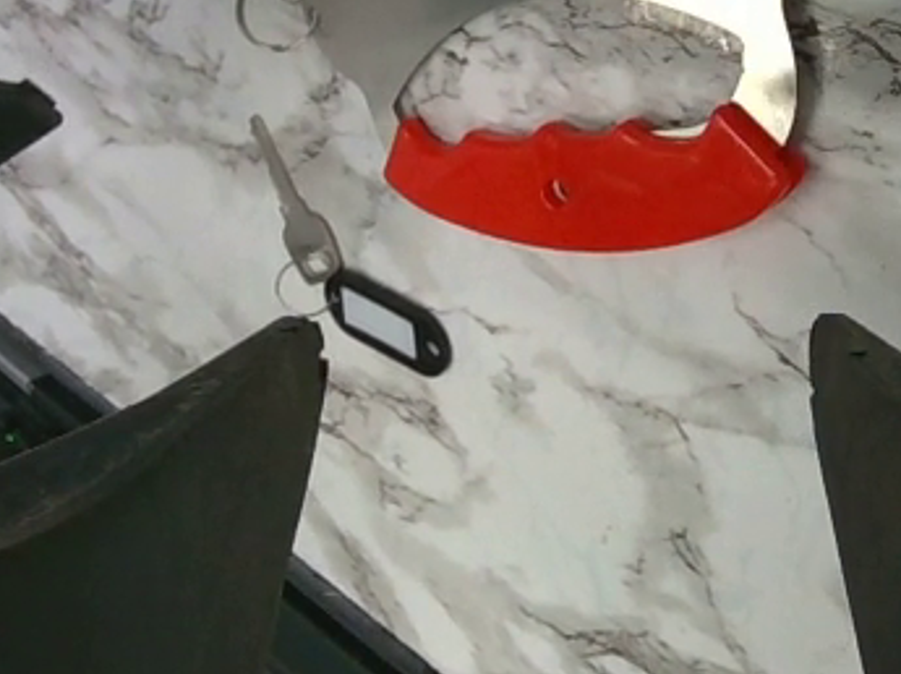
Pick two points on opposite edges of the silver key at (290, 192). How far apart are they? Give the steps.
True size ≈ 5.0 cm
Opposite edges: (262, 121), (325, 279)
Apparent size = √((325 − 262)² + (279 − 121)²) = 170 px
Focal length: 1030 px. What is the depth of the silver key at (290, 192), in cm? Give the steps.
Depth = focal length × true size ÷ apparent size = 1030 × 5.0 ÷ 170 = 30.3 cm
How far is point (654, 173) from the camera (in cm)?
21.1
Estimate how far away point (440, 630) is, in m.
0.344
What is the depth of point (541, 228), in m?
0.236
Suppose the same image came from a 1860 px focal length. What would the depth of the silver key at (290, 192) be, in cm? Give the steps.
Depth = focal length × true size ÷ apparent size = 1860 × 5.0 ÷ 170 = 54.7 cm
